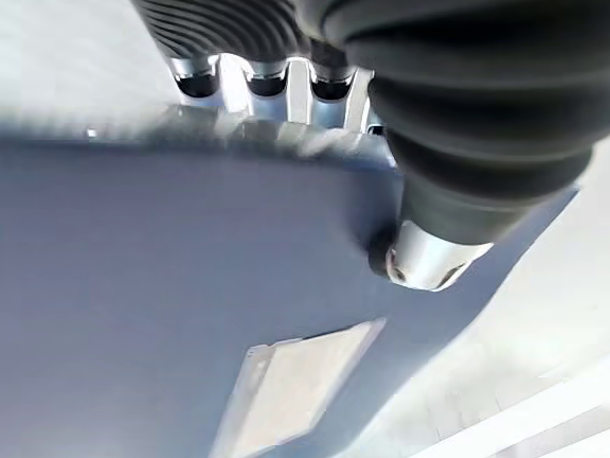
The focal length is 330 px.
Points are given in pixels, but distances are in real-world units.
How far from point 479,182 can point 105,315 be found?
0.10 metres

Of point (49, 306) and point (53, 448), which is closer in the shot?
point (49, 306)

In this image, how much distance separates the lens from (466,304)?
7.52 inches

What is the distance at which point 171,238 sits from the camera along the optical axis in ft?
0.29

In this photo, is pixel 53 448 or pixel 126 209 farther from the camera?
pixel 53 448

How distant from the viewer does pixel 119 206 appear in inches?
2.95

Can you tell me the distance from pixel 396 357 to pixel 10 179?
7.72 inches

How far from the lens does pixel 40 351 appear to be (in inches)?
3.41

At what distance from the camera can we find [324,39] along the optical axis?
0.07 metres

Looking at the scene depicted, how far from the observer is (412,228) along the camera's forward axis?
0.09 m

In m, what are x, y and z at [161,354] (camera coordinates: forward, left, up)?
(0.119, 0.052, -0.046)

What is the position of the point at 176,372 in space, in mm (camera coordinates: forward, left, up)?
(131, 52, -58)

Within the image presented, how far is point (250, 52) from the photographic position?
0.09m

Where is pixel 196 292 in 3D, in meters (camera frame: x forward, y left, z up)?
(0.108, 0.036, -0.021)

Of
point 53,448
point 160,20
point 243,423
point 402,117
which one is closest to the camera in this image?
point 402,117

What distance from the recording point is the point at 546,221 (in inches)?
6.43

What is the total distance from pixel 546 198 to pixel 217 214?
0.07 metres

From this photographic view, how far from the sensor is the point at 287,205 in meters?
0.10

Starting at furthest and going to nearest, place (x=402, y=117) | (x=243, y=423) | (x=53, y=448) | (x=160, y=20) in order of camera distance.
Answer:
(x=243, y=423) > (x=53, y=448) > (x=160, y=20) > (x=402, y=117)

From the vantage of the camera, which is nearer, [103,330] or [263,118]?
[103,330]

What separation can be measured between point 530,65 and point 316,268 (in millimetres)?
99

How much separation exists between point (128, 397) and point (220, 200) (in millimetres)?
90

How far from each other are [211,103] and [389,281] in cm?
10.0
